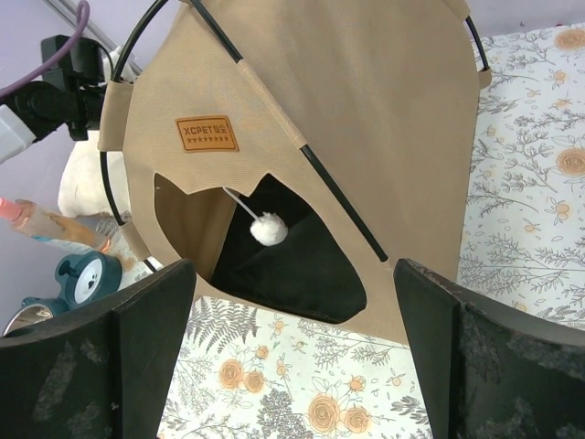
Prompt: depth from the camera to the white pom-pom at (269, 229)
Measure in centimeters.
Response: 40.1 centimeters

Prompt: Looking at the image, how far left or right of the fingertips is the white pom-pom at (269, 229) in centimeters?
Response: left 2.8 centimeters

